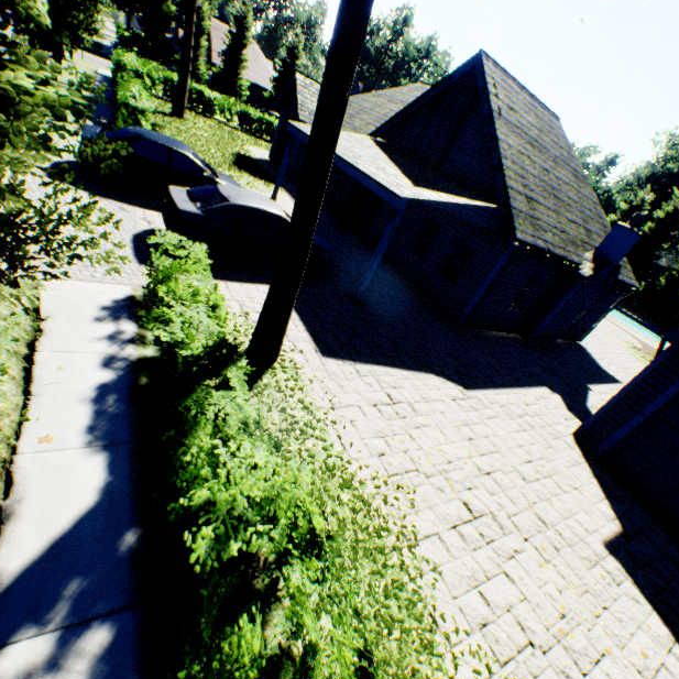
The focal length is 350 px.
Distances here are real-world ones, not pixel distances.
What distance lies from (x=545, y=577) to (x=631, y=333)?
2991 cm

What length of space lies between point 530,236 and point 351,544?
10.7 m

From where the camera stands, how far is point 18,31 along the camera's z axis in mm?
2388

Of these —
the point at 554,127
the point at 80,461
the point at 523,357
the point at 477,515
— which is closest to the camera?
the point at 80,461

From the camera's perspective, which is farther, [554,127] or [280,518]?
[554,127]

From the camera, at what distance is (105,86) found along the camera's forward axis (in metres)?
3.48

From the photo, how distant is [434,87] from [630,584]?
1580cm

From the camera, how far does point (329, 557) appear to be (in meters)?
2.81

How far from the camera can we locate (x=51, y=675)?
2.62 metres

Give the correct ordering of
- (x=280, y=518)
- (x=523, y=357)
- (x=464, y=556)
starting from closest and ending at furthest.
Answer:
1. (x=280, y=518)
2. (x=464, y=556)
3. (x=523, y=357)

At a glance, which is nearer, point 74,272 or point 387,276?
point 74,272

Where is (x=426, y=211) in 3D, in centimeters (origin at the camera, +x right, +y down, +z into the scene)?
(348, -512, 1423)

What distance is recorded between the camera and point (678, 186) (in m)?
54.6

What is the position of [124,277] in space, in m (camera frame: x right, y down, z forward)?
(-4.34, -1.24, 7.06)

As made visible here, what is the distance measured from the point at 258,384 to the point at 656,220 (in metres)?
55.0

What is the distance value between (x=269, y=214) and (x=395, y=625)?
346 inches

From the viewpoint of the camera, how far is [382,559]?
4479 millimetres

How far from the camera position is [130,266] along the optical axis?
24.5 ft

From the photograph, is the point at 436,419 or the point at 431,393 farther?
the point at 431,393

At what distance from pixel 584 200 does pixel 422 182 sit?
8737mm

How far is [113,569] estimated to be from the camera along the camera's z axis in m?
3.26

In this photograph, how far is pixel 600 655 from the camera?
4723mm

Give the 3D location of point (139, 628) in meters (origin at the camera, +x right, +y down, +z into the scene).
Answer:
(-1.74, 2.51, 3.01)
